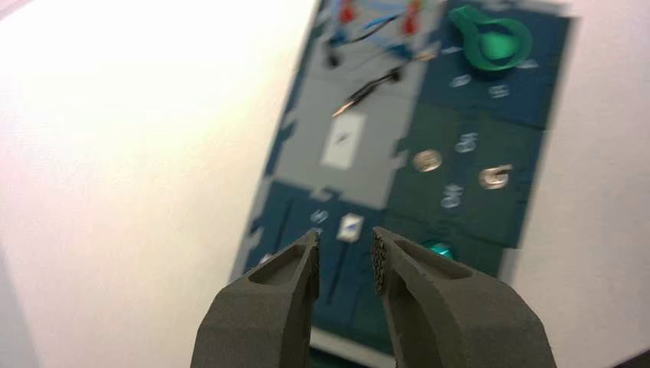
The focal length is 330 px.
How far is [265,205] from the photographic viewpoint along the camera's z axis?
0.943ft

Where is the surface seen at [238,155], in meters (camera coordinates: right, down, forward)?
(-0.099, -0.035, 0.385)

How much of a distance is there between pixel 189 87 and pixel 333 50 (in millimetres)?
201

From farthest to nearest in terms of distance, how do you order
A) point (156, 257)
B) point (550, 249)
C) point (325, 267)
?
point (156, 257)
point (550, 249)
point (325, 267)

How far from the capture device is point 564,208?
13.14 inches

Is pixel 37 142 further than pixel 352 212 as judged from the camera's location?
Yes

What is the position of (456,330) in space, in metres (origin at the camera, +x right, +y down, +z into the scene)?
(0.028, 0.031, 0.070)

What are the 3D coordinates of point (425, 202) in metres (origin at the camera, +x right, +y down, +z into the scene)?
(0.083, 0.014, 0.273)

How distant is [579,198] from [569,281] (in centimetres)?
8.4

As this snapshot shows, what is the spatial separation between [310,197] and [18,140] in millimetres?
419

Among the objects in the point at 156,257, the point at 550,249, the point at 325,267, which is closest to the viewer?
the point at 325,267

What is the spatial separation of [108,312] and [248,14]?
394mm

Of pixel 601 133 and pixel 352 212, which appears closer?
pixel 352 212

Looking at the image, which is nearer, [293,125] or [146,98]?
[293,125]

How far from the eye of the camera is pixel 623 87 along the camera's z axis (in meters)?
0.337

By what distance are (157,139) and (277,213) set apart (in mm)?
216

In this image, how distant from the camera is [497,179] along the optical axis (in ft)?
0.879

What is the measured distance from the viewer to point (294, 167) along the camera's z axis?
29.0cm

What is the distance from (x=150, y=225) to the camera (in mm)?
392

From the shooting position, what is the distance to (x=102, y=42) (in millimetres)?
427

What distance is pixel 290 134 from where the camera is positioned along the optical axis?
29.4 centimetres

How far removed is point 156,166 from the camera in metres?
0.398

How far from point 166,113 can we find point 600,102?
0.481 meters
